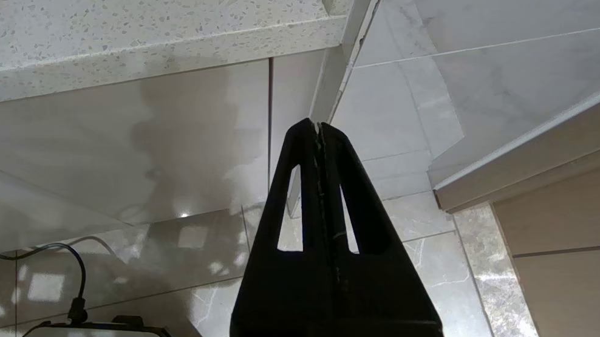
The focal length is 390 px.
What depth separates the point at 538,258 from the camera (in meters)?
1.047

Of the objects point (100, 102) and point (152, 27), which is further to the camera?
point (100, 102)

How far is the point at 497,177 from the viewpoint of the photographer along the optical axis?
2.937 ft

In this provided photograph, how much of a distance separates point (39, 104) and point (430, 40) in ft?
1.183

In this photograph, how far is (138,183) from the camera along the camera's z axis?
25.38 inches

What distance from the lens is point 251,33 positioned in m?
0.289

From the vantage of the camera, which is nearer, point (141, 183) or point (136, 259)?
point (141, 183)

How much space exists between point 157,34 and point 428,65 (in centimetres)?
26.0

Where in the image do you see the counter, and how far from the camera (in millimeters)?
[71,15], 273 millimeters

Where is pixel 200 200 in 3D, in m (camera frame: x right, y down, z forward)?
(-0.219, 0.071, 0.857)

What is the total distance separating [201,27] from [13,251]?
104.0cm

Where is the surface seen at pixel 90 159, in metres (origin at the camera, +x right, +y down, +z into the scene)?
(-0.279, -0.012, 0.505)

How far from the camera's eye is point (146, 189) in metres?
0.686

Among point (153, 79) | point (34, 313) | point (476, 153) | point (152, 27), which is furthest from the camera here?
point (34, 313)

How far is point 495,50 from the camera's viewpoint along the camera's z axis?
392 mm

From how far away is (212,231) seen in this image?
3.435 feet

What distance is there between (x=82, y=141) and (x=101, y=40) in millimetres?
221

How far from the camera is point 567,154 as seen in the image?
27.87 inches
